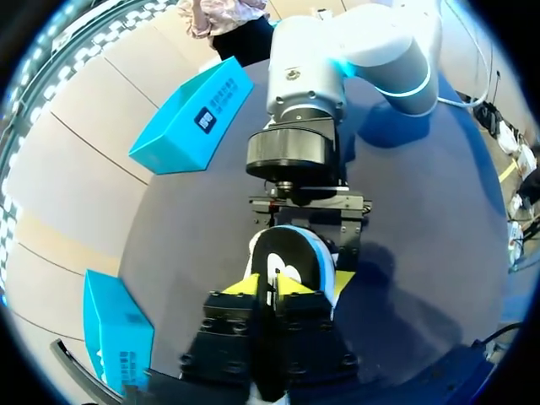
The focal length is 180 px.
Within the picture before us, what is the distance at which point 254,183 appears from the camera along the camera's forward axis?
0.32 meters

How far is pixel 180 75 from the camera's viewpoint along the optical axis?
1.53 metres

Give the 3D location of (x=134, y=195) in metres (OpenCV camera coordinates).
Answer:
(-1.335, -0.110, 1.409)

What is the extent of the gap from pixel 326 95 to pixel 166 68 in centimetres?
228.0

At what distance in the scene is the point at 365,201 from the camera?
0.495 ft

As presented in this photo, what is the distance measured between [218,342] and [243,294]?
36 mm

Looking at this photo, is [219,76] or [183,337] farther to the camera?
[219,76]

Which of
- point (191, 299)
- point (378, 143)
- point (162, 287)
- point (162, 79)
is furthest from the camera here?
point (162, 79)

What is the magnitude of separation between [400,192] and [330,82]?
0.562ft

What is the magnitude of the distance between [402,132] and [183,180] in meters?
0.51

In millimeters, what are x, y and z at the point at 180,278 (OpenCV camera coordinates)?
(-176, 144, 303)

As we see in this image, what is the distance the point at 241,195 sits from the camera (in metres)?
0.32

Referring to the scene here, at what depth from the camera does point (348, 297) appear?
0.589 feet

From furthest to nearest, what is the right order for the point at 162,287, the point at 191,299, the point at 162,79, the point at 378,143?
the point at 162,79, the point at 162,287, the point at 191,299, the point at 378,143

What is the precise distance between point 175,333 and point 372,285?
357 mm

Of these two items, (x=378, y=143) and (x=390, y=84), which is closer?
(x=390, y=84)

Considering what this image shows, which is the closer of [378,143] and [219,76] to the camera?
[378,143]

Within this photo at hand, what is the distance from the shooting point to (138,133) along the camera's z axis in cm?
135.6

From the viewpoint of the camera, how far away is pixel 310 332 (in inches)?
2.45

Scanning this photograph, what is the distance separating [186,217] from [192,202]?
38mm

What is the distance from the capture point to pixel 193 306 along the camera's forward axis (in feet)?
0.86

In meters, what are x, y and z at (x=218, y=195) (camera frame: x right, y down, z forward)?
(-0.101, -0.022, 0.348)

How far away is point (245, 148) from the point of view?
1.224 ft
